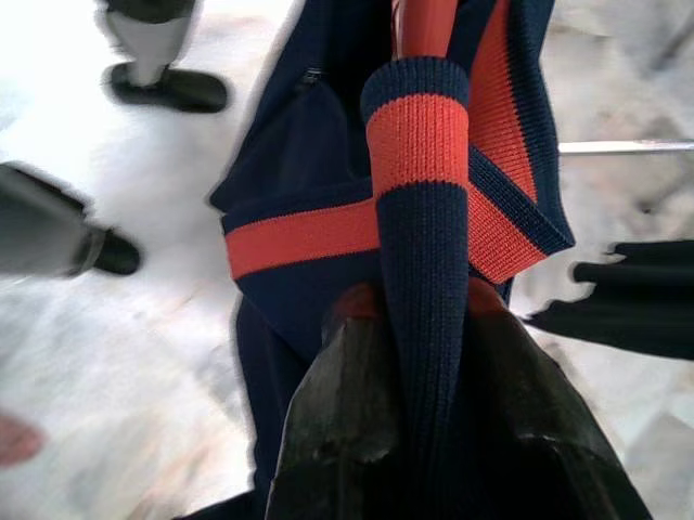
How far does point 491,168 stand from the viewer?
9.2 centimetres

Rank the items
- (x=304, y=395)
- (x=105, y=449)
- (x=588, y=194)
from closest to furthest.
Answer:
(x=304, y=395), (x=105, y=449), (x=588, y=194)

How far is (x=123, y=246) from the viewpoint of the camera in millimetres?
647

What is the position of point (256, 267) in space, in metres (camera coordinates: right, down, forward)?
(-0.025, 0.003, 0.118)

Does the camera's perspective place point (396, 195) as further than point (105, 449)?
No

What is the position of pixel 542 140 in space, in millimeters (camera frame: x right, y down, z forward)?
(43, -25, 96)

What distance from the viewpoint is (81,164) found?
0.651 m

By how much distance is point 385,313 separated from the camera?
0.233 ft

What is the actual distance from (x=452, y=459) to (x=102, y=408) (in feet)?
2.525

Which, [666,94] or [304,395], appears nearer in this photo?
[304,395]

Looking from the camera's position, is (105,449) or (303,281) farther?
(105,449)

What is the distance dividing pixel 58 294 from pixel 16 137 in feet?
0.778

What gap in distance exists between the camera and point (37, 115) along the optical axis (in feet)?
2.078

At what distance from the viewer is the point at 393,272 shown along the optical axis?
0.070 metres

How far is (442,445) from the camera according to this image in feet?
0.206

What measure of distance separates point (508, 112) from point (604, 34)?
108.7cm

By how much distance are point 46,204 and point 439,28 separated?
1.123 ft

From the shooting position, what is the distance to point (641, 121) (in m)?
0.980

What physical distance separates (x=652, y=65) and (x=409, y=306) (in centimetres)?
122.2

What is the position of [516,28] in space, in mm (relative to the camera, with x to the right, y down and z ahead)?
(36, -48, 92)

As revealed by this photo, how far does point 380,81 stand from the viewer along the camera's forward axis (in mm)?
72

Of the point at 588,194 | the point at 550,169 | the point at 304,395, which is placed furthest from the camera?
the point at 588,194
